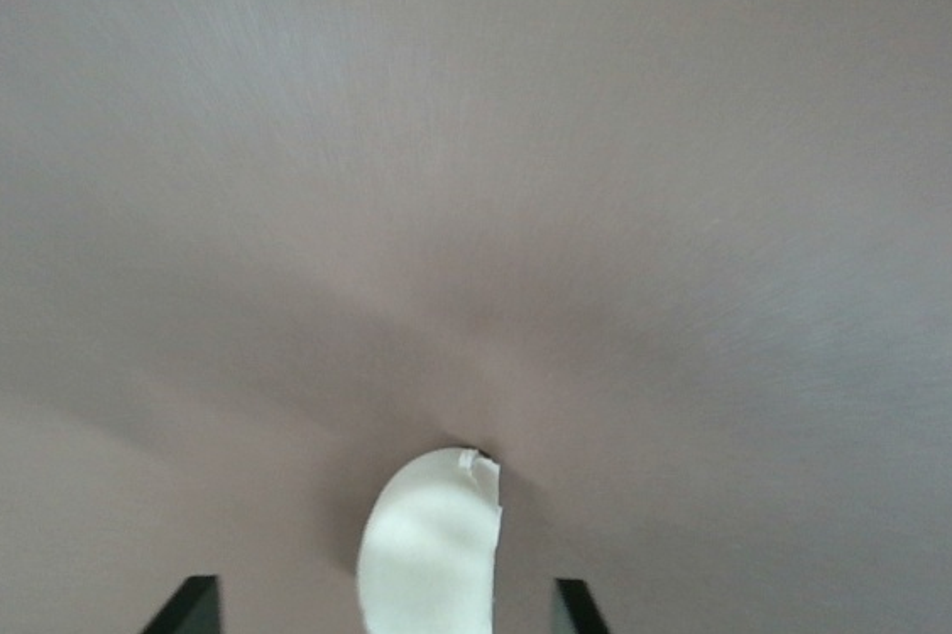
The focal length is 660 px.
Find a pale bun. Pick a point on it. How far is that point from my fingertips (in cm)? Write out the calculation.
Where the fingertips would meet: pixel (385, 625), depth ≈ 16.4 cm
Pale bun: pixel (430, 563), depth ≈ 19.1 cm
Forward = object depth - fingertip depth = 19.1 - 16.4 = 2.7 cm
Right of the fingertips ≈ 1.1 cm
Down from the fingertips ≈ -0.8 cm
Straight-line distance = √(forward² + right² + down²) = √(2.7² + 1.1² + (-0.8)²) = 3.0 cm
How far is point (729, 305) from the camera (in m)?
0.192
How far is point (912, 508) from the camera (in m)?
0.205
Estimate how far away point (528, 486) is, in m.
0.215
